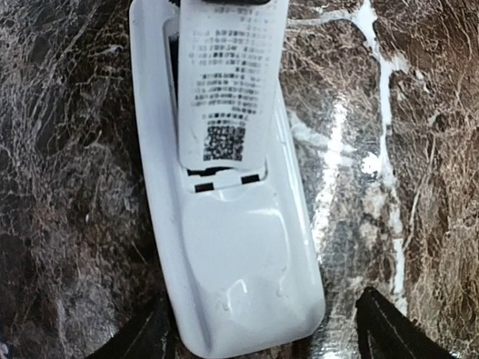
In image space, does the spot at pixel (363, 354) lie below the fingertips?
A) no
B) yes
B) yes
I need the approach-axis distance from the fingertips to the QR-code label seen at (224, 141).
0.010 meters
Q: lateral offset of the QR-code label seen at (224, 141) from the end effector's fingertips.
0.012 meters left
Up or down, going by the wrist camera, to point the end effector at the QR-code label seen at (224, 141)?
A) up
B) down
A) up
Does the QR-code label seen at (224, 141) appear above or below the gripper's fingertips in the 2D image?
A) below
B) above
B) above
